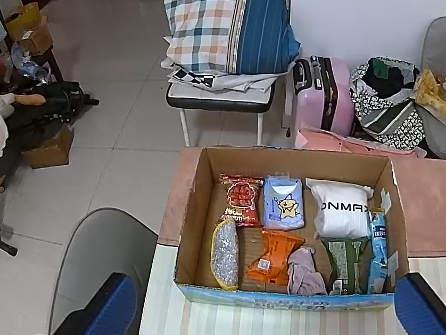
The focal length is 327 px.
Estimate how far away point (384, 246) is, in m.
0.51
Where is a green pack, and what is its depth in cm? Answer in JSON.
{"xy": [344, 263], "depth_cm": 48.6}
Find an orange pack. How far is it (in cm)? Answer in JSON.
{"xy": [273, 257], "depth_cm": 50.9}
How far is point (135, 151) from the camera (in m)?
1.64
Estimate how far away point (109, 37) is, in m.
2.40
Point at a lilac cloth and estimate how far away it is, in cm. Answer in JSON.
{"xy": [304, 269], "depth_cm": 49.1}
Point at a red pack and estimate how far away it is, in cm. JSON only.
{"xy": [243, 196], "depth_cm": 58.3}
